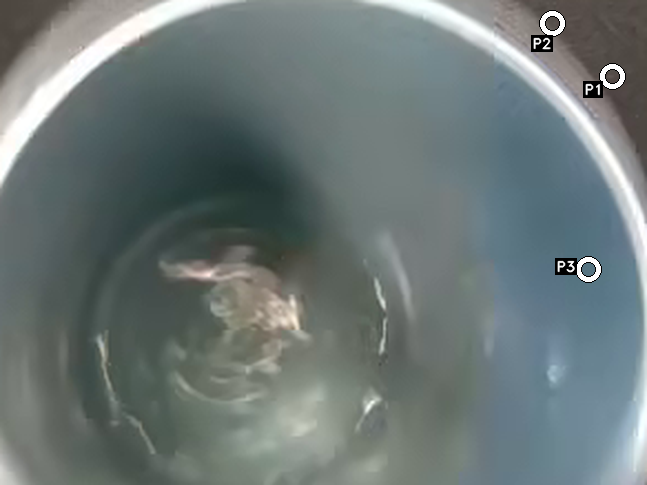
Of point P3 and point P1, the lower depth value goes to point P3.
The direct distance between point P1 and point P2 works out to 2.2 centimetres.
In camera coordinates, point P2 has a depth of 20.6 centimetres.
